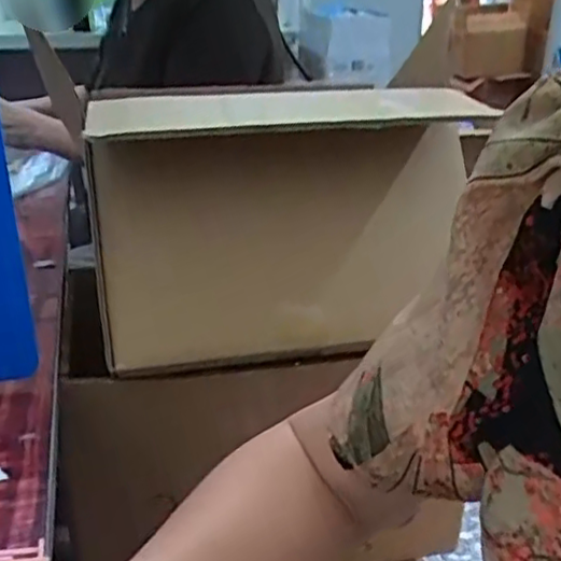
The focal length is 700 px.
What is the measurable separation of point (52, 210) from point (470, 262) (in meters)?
1.03

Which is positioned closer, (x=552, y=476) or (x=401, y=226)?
(x=552, y=476)

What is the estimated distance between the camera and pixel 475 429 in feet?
0.92

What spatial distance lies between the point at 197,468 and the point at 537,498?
55.3cm

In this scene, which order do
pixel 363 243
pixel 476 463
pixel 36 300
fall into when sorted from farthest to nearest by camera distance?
pixel 36 300, pixel 363 243, pixel 476 463

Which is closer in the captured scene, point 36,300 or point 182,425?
point 182,425

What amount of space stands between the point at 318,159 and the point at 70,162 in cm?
57.7

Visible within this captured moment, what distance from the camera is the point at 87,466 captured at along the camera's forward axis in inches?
26.34

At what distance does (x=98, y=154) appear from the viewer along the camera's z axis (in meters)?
0.59

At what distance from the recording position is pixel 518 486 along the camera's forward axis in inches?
10.10

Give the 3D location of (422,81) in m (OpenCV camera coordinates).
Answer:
(0.158, -0.221, 0.775)

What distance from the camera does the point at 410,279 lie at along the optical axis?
0.70 meters

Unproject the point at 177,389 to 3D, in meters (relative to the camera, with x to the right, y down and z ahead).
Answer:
(-0.102, 0.107, 0.685)

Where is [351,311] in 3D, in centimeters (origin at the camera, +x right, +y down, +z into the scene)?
(7.0, 3.1, 68.8)

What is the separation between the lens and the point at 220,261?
69.7cm

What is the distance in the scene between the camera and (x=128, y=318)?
2.166ft

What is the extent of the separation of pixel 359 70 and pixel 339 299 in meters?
2.07

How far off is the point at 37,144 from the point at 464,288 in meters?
0.93

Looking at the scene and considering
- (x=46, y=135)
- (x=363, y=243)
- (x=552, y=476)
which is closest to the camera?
(x=552, y=476)

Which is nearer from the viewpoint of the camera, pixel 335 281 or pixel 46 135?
pixel 335 281

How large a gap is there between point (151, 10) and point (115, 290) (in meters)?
0.56

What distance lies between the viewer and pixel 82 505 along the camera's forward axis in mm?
693

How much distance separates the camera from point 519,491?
0.26 m
